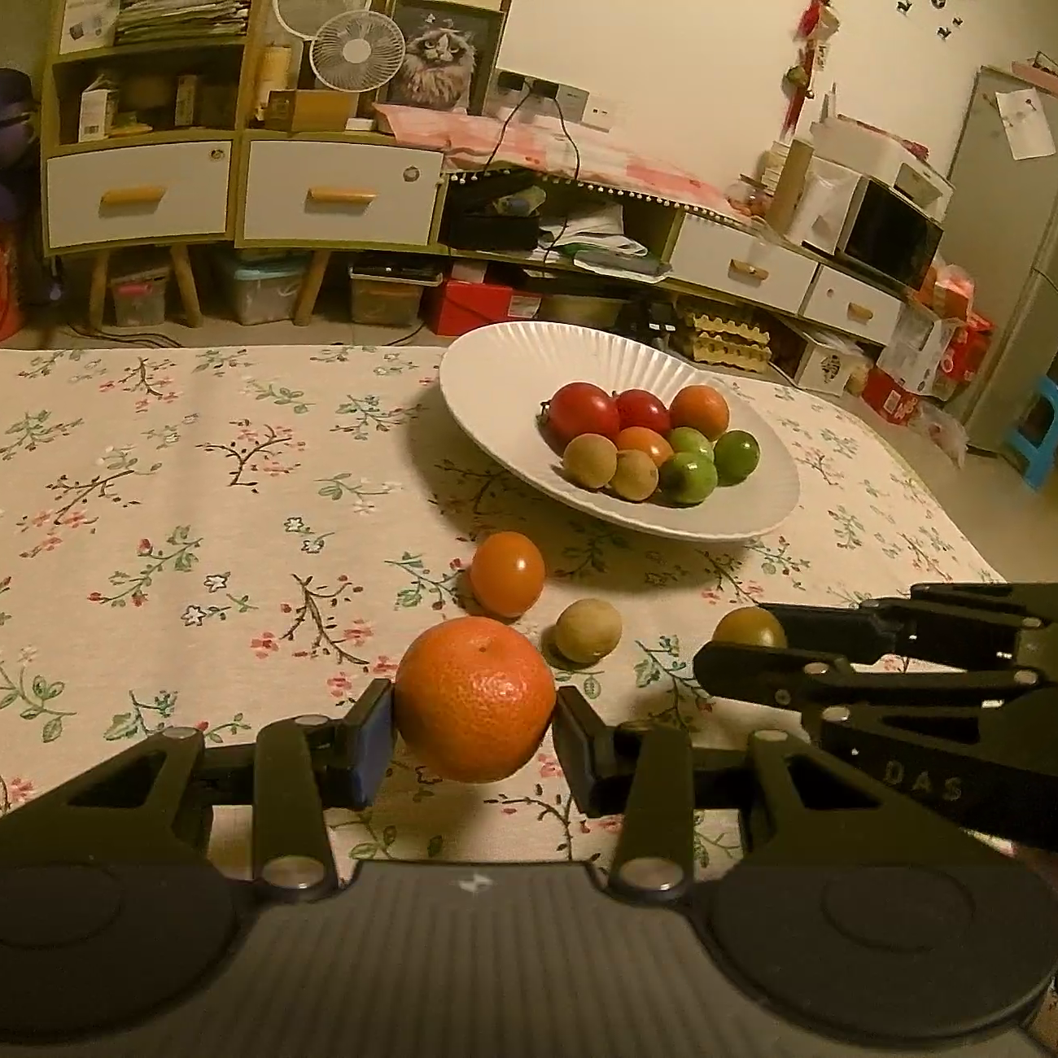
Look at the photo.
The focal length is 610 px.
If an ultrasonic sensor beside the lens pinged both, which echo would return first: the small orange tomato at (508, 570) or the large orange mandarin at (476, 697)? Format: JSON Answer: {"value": "the large orange mandarin"}
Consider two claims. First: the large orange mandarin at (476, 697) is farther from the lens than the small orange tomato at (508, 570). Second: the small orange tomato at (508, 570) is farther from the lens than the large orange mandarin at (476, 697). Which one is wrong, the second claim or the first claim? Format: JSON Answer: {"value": "the first claim"}
